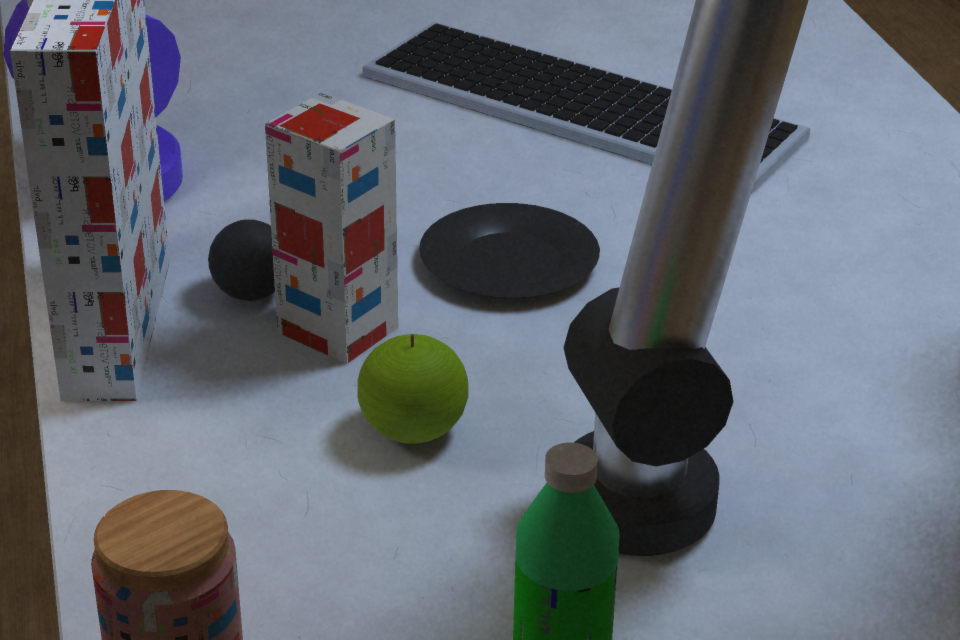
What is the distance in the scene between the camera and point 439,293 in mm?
1517

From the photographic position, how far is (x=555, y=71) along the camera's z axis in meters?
1.829

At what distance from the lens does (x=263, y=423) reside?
1365 mm

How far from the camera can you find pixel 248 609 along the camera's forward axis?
3.926ft

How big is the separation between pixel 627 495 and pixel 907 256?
1.514 feet

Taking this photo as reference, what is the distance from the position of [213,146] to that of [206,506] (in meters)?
0.736

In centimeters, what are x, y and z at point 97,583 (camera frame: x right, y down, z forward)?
(-21.5, 14.8, 102.2)

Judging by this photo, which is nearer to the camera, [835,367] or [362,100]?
[835,367]

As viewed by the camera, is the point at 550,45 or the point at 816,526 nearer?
the point at 816,526

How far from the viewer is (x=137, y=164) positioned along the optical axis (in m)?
1.389

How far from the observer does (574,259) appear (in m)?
1.544

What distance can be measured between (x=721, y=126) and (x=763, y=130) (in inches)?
1.19

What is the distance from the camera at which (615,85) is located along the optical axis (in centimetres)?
180.4

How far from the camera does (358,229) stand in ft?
4.521

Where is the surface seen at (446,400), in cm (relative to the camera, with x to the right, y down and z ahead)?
(-2.4, 5.8, 130.8)

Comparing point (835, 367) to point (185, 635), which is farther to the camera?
point (835, 367)

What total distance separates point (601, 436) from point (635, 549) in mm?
80
